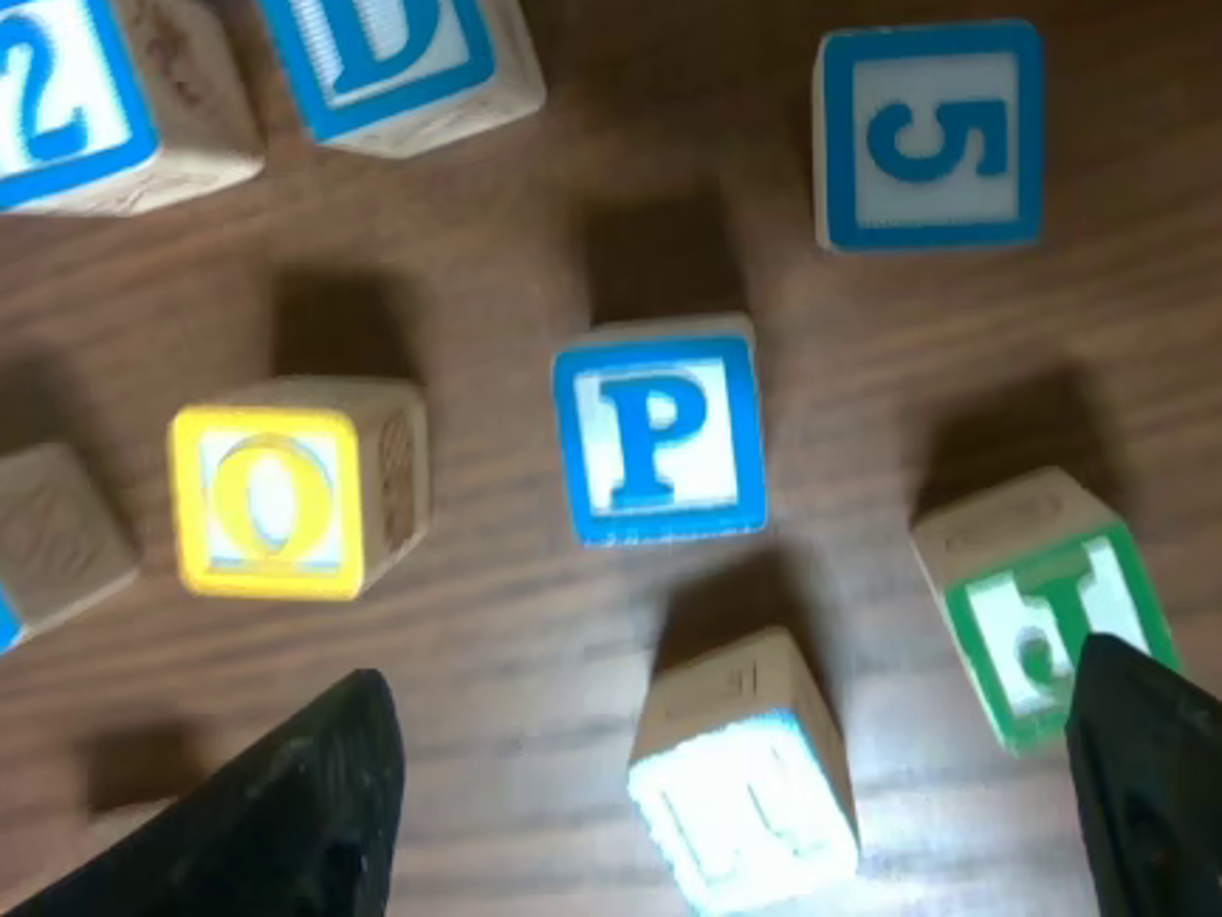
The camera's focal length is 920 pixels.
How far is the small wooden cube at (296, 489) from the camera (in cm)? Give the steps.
Real size ≈ 4.0 cm
Endpoints: (176, 489), (427, 489)
Size in pixels = 427 - 176 = 251 px
Depth = focal length · real size / size in pixels = 920 · 4.0 / 251 = 14.7 cm
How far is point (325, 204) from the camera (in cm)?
16.5
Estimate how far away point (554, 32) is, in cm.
15.7
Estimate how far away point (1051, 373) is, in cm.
16.2
